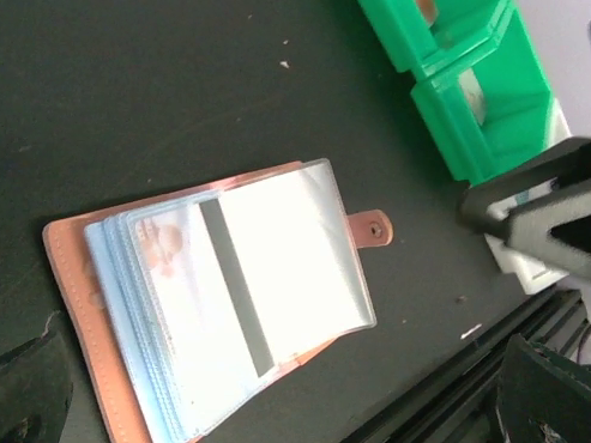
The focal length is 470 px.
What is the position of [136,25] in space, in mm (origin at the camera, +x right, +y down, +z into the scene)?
(-77, -95, 221)

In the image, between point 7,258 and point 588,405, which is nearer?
point 588,405

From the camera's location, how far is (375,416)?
300 millimetres

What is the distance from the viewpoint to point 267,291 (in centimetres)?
23.4

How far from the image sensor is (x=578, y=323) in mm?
660

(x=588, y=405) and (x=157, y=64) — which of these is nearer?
(x=588, y=405)

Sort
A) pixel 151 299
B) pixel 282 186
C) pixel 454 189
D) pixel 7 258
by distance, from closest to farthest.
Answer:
pixel 7 258, pixel 151 299, pixel 282 186, pixel 454 189

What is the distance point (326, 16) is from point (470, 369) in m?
0.316

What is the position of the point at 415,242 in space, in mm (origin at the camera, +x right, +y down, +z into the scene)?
(94, 16, 374)

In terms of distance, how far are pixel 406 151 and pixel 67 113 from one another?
10.98 inches

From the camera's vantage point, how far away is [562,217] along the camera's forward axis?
183mm

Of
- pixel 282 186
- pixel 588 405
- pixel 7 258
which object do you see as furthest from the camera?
pixel 282 186

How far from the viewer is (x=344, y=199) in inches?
12.45

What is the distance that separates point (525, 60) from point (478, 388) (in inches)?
13.14

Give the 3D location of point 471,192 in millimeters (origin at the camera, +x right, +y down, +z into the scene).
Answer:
(80, -13, 214)

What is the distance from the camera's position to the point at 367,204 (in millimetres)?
334

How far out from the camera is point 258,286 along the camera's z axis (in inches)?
9.04

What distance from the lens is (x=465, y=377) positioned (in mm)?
405

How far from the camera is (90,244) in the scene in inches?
6.81

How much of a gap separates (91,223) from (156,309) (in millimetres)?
42

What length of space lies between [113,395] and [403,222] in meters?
0.252

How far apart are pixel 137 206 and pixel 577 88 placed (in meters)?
0.708
